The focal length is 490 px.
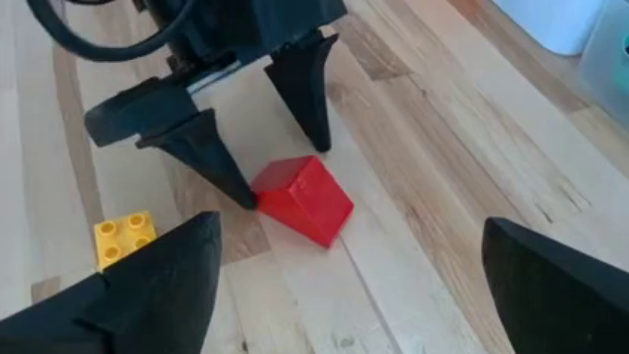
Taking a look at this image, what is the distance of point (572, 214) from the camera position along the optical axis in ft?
1.088

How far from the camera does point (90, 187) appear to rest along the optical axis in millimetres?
311

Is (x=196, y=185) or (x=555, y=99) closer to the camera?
(x=196, y=185)

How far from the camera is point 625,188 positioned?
350 millimetres

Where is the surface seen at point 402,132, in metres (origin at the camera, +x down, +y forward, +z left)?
(-0.034, 0.366, -0.066)

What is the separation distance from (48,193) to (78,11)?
20.0 centimetres

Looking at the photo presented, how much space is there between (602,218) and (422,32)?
0.725 ft

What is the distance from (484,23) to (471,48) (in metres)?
0.046

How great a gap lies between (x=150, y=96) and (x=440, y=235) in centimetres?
19.4

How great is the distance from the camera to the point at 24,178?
1.020 feet

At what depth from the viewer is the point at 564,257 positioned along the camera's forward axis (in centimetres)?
8.4

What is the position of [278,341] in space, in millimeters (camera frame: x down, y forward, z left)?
(87, 263, 19)

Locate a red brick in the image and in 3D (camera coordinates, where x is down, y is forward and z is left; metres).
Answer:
[305, 199], at (0.013, 0.284, 0.005)

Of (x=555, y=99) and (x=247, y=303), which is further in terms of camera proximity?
(x=555, y=99)

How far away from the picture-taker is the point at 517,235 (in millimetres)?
95

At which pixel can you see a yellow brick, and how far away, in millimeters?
(124,239), 269 millimeters

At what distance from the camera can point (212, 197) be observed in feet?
1.031

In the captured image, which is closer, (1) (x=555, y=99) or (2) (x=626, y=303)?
(2) (x=626, y=303)

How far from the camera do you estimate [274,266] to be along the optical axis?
0.290m
